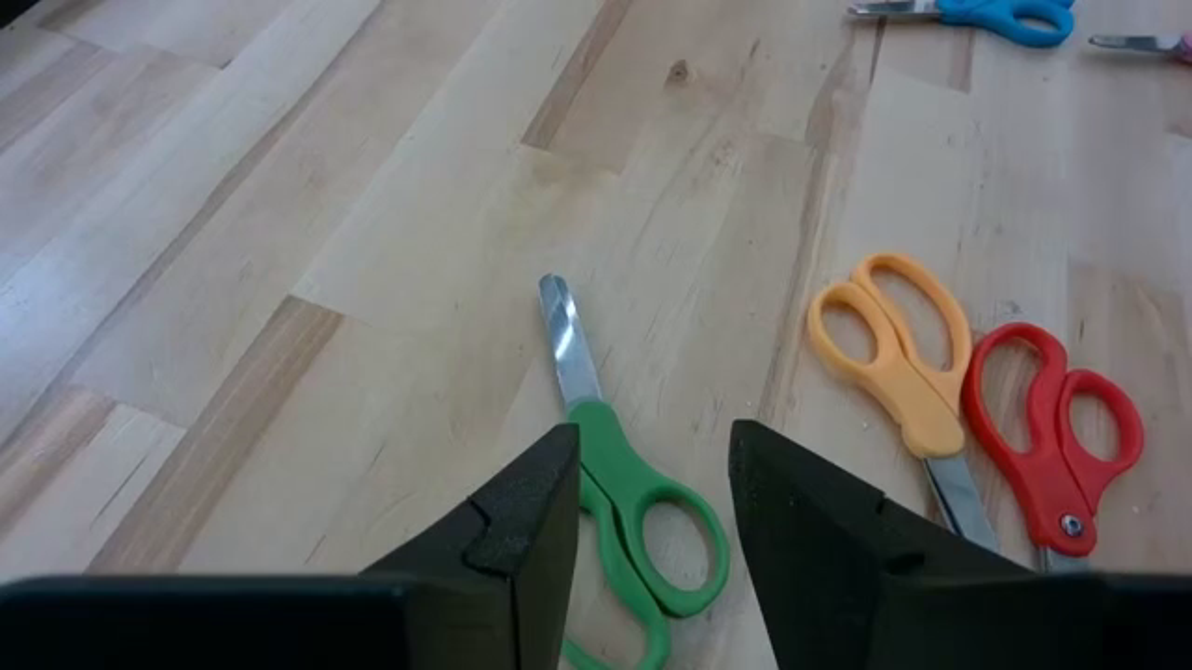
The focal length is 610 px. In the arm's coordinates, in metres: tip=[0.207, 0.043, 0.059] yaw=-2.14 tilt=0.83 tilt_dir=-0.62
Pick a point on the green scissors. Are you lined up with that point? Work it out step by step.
Green scissors: pixel (634, 503)
Going straight down, the gripper lands at: (624, 524)
Gap right in the picture ~ 0.003 m
Gap up in the picture ~ 0.006 m
Picture right, in the arm's axes = (cos(yaw), sin(yaw)) = (cos(-2.14), sin(-2.14)) = (-0.539, -0.842)
Picture up, in the arm's axes = (-sin(yaw), cos(yaw)) = (0.842, -0.539)
Move = gap right * picture right + gap up * picture up = 0.003 * (-0.539, -0.842) + 0.006 * (0.842, -0.539) = (0.003, -0.006) m
Target = tip + move = (0.207, 0.043) + (0.003, -0.006) = (0.210, 0.037) m
Distance to move = sqrt(0.003**2 + (-0.006)**2) = 0.007 m
Lined up (within 0.02 m)? 0.007 < 0.02, so yes
